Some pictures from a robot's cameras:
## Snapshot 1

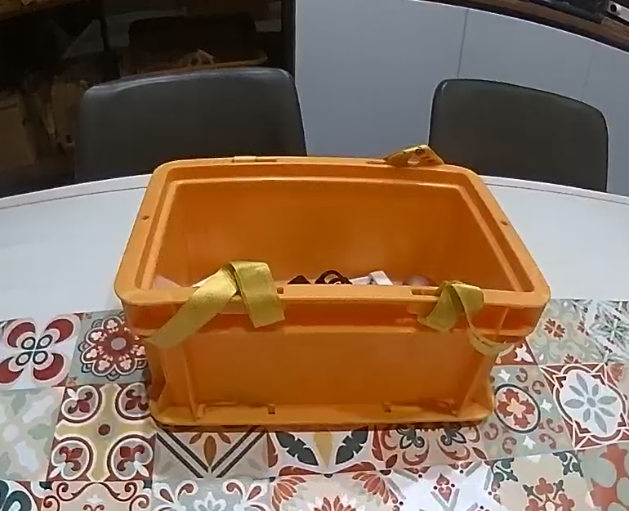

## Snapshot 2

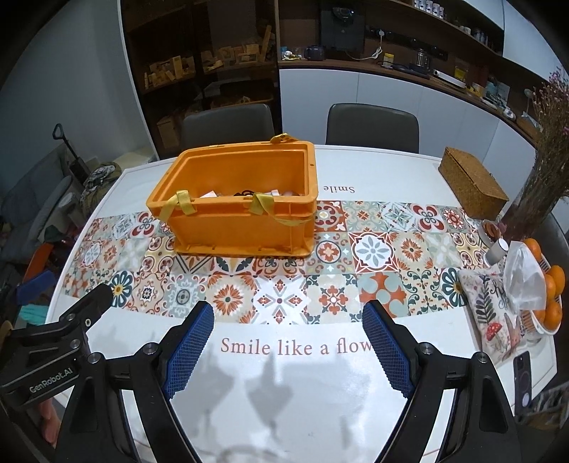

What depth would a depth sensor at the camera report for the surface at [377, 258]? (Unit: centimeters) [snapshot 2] 41.4
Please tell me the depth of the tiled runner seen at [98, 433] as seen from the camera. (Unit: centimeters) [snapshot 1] 37.4
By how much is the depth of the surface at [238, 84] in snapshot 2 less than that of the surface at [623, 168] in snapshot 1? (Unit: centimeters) 18.2
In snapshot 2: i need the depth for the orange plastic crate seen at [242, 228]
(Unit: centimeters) 37.0
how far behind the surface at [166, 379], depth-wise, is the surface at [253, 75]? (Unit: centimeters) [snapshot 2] 114.5
